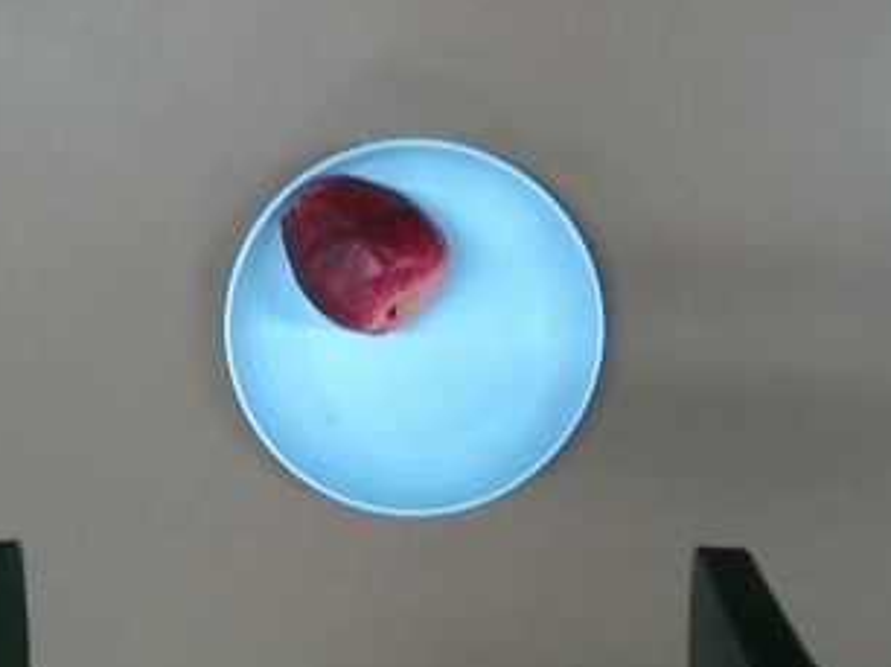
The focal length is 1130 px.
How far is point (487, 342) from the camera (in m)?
0.61
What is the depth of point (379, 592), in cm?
62.6
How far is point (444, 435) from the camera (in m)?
0.61
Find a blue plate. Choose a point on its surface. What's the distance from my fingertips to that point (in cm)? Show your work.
Where the fingertips would meet: pixel (357, 614), depth: about 16.4 cm
Blue plate: pixel (449, 409), depth: about 61.6 cm
Ahead = object depth - fingertip depth = 61.6 - 16.4 = 45.2 cm
Right of the fingertips: about 2.2 cm
Down from the fingertips: about 5.9 cm
Distance = sqrt(ahead^2 + right^2 + down^2) = sqrt(45.2^2 + 2.2^2 + 5.9^2) = 45.6 cm
